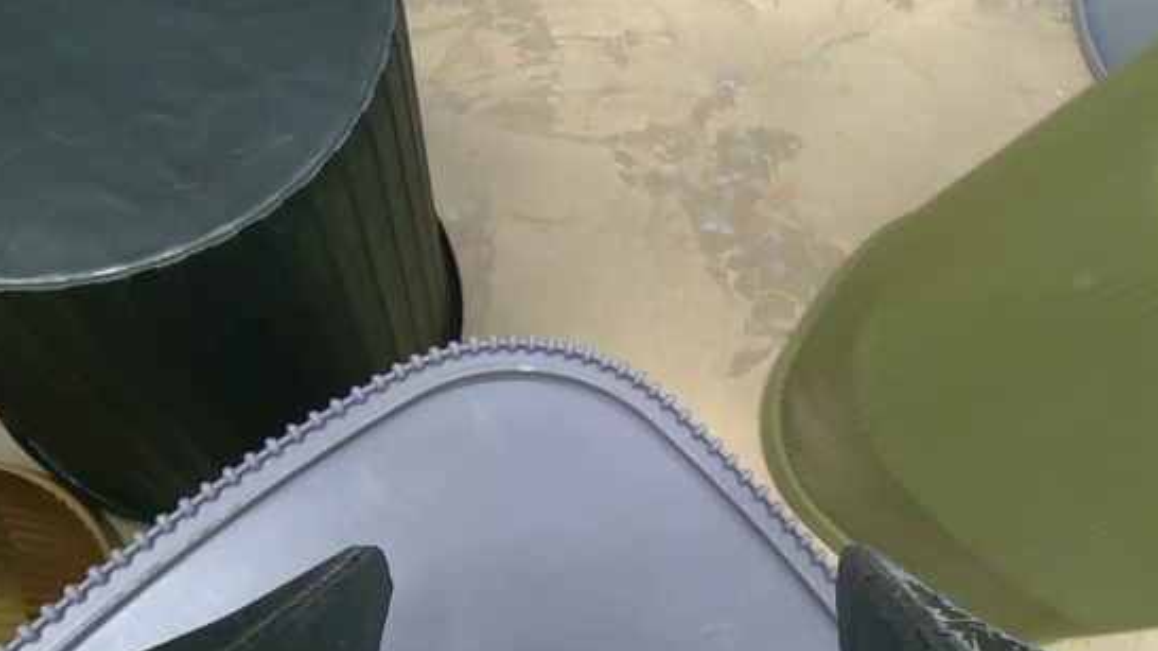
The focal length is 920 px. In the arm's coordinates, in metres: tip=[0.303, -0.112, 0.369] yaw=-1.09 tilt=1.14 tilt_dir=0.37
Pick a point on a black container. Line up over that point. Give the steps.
Black container: pixel (90, 170)
Spot straight below the gripper: (564, 594)
Error right in the image ≈ -0.119 m
Error up in the image ≈ 0.102 m
Image right, in the arm's axes = (cos(yaw), sin(yaw)) = (cos(-1.09), sin(-1.09)) = (0.462, -0.887)
Image up, in the arm's axes = (-sin(yaw), cos(yaw)) = (0.887, 0.462)
Move = error right × image right + error up × image up = -0.119 × (0.462, -0.887) + 0.102 × (0.887, 0.462) = (0.035, 0.153) m
Target = tip + move = (0.303, -0.112) + (0.035, 0.153) = (0.338, 0.041) m
Length of the move = √(0.035² + 0.153²) = 0.157 m
Lined up already (within 0.02 m)? 0.157 ≥ 0.02, so no
